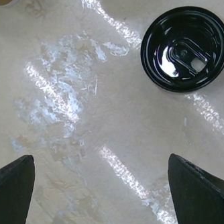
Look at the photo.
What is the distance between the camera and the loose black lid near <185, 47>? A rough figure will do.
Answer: 29 cm
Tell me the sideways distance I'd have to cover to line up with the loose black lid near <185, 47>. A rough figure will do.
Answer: Right: 9 cm
